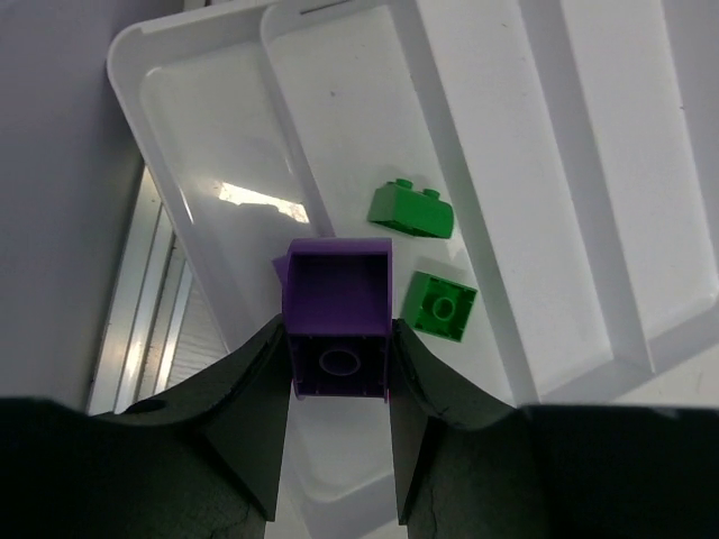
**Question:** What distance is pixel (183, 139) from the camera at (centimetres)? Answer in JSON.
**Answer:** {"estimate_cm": 22.4}

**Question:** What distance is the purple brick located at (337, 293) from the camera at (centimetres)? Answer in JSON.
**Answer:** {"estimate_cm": 13.7}

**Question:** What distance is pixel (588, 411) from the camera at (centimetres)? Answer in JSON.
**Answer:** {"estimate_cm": 3.4}

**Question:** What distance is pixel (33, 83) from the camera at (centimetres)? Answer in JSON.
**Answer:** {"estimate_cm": 13.9}

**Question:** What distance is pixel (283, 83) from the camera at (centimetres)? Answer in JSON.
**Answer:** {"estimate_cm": 23.2}

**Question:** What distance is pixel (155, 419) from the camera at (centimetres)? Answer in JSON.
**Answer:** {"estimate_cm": 6.4}

